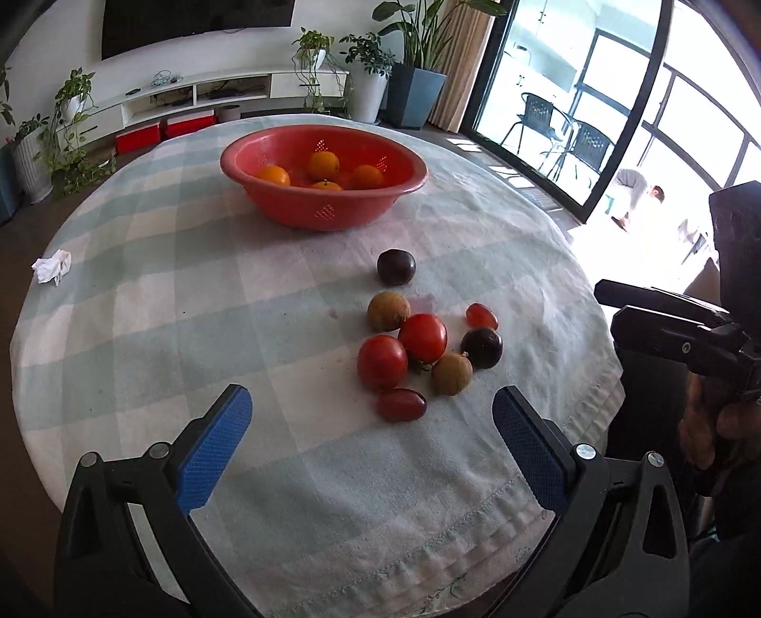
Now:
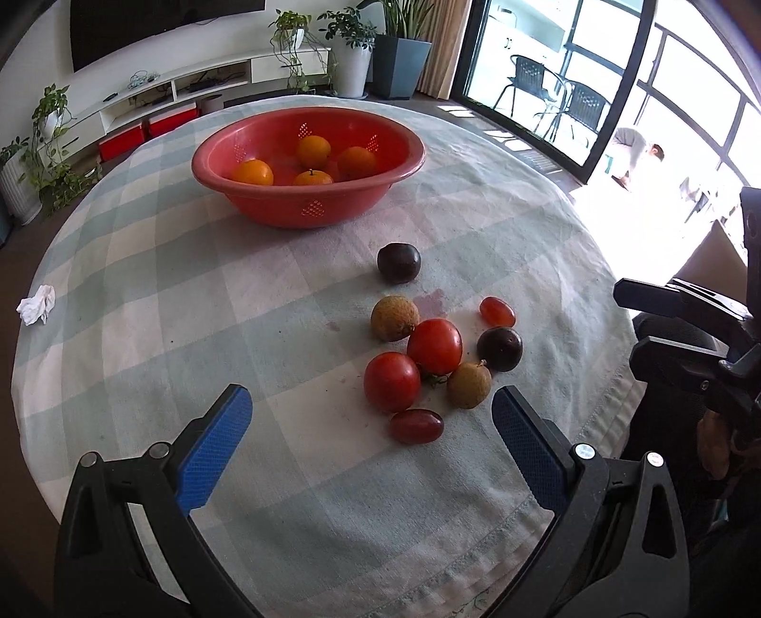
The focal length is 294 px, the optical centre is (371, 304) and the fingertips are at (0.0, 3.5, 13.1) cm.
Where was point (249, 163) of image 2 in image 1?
[270, 168]
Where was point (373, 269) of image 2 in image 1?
[373, 270]
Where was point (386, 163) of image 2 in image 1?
[392, 180]
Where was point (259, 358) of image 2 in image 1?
[263, 335]
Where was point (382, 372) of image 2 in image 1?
[374, 352]
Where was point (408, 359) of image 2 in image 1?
[398, 342]
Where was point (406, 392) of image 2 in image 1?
[394, 371]
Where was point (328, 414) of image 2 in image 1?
[322, 388]
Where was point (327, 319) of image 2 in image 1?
[328, 308]
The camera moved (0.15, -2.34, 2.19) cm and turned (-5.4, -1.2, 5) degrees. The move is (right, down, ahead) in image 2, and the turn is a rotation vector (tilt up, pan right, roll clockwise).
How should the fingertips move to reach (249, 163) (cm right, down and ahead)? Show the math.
In image 1: (270, 168)
Lens distortion: too large to triangulate
Estimated depth ≈ 22.0 cm
Right of the camera ≈ -10.6 cm
Down from the camera ≈ -12.3 cm
From the fingertips = (right, down, depth) − fingertips = (-10.6, -12.3, 22.0) − (0.0, 3.5, 13.1) = (-10.6, -15.8, 8.9) cm
Between the fingers? no
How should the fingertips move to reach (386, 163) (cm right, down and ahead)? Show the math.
In image 1: (392, 180)
Lens distortion: too large to triangulate
Estimated depth ≈ 25.8 cm
Right of the camera ≈ 1.5 cm
Down from the camera ≈ -13.4 cm
From the fingertips = (right, down, depth) − fingertips = (1.5, -13.4, 25.8) − (0.0, 3.5, 13.1) = (1.5, -16.9, 12.7) cm
Between the fingers? no
